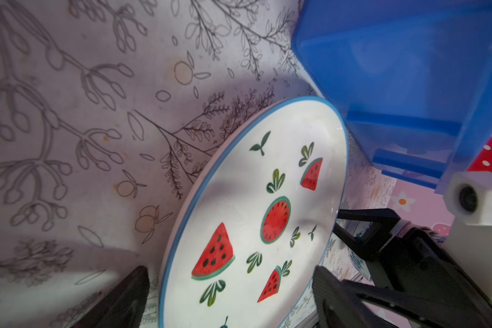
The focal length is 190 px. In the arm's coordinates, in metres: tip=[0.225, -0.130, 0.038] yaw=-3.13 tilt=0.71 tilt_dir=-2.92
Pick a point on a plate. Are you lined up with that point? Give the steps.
Plate: at (255, 220)
Spot straight below the gripper: (202, 248)
Offset right in the image ≈ 0.047 m
Offset up in the image ≈ -0.002 m
Image right, in the arm's axes = (cos(yaw), sin(yaw)) = (cos(-3.13), sin(-3.13)) = (-1.000, -0.012)
Image up, in the arm's axes = (-sin(yaw), cos(yaw)) = (0.012, -1.000)
Move = offset right × image right + offset up × image up = 0.047 × (-1.000, -0.012) + (-0.002) × (0.012, -1.000) = (-0.047, 0.001) m
Target = tip + move = (0.225, -0.130) + (-0.047, 0.001) = (0.178, -0.129) m
Length of the move = √((-0.047)² + 0.001²) = 0.047 m
Lined up (within 0.02 m)? 0.047 ≥ 0.02, so no
